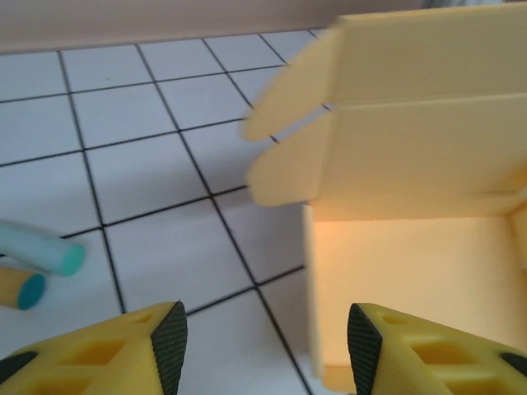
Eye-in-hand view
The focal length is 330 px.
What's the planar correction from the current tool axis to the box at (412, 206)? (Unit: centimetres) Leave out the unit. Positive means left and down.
-9.6, 2.6
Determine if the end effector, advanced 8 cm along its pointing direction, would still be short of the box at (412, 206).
yes
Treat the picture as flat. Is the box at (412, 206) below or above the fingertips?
above
